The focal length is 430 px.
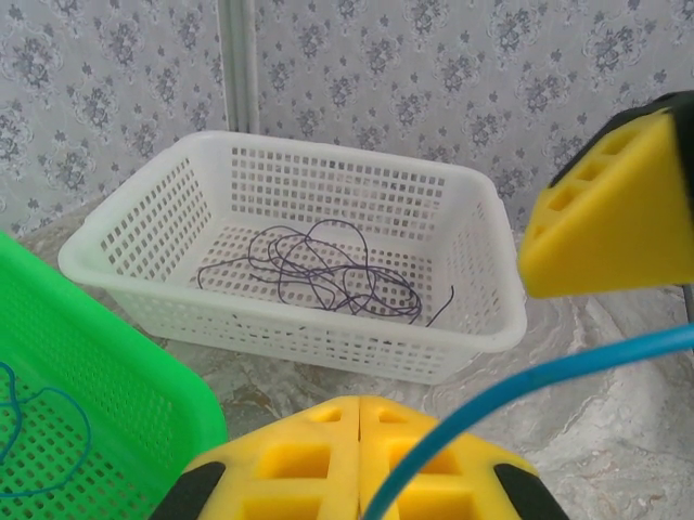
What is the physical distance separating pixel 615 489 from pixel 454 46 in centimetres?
52.3

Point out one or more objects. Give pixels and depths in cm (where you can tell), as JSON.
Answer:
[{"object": "dark purplish cable", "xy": [324, 271]}, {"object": "blue cable", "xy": [564, 374]}, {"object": "white basket", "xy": [272, 325], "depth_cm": 31.5}]

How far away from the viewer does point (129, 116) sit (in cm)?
57.9

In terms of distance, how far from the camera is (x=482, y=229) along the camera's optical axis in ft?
1.349

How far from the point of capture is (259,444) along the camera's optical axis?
2.72 inches

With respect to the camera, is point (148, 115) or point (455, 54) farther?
point (148, 115)

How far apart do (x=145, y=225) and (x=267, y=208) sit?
15.4cm

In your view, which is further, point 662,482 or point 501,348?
point 662,482

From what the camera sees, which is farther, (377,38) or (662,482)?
(377,38)

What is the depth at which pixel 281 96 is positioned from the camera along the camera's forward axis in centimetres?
72.5

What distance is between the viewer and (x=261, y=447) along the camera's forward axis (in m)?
0.068

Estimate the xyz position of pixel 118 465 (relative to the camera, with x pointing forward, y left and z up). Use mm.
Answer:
(294, 163, -143)

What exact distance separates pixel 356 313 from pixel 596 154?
31.1cm

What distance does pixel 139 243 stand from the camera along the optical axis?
1.270 ft

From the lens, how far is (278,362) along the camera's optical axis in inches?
14.95

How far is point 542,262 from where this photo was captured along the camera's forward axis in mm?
132

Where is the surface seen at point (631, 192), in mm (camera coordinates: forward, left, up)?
(125, -83, 20)

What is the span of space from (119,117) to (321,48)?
307 mm
